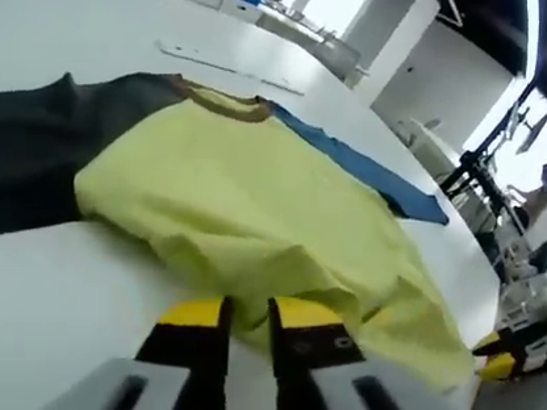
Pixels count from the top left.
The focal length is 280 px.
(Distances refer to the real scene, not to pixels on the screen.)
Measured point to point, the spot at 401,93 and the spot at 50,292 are 563 cm apart.
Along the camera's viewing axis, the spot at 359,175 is 38 cm out.
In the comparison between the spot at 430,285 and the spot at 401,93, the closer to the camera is the spot at 430,285.
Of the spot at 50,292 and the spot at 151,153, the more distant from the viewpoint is the spot at 151,153.
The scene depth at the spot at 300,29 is 257 cm.
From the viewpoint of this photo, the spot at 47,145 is 13 cm away.
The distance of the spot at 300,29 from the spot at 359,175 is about 287 cm.
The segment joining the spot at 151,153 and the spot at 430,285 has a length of 32 cm.
